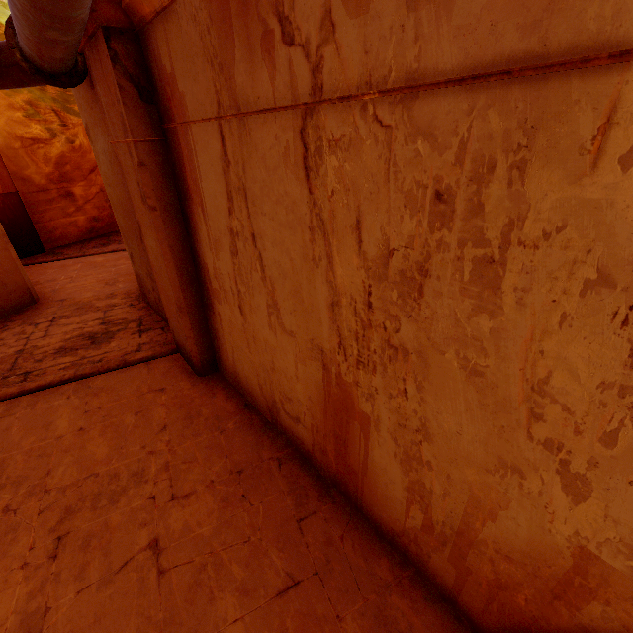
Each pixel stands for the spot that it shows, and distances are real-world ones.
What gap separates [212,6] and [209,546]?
13.0ft

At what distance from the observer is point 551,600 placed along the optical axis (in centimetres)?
161

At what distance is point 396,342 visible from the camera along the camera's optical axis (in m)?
1.80

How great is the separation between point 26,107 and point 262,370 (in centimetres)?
1278

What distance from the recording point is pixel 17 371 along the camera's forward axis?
4.91 meters

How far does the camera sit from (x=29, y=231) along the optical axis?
9.98 m

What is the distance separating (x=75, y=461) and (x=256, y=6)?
14.3ft

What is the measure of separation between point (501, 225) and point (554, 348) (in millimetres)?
506

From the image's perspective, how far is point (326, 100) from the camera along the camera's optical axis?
5.09 feet

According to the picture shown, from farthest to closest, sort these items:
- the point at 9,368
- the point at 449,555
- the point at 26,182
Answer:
the point at 26,182, the point at 9,368, the point at 449,555

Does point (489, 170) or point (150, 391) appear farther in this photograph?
point (150, 391)

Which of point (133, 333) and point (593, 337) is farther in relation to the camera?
point (133, 333)

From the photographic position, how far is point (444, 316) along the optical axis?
4.93ft

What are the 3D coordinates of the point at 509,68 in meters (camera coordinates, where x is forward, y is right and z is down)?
(0.99, 0.60, -0.77)

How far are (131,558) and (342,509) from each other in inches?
71.7

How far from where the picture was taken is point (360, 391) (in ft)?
7.29

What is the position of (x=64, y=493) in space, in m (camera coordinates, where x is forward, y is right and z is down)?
(3.15, -2.51, 1.76)

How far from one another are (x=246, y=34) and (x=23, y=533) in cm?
433

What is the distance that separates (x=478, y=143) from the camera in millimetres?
1145

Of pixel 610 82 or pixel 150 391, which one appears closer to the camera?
pixel 610 82

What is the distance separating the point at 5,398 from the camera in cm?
436

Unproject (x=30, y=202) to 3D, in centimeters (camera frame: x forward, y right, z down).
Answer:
(1009, -912, -364)

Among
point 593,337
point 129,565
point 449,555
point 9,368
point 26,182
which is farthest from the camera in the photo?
point 26,182
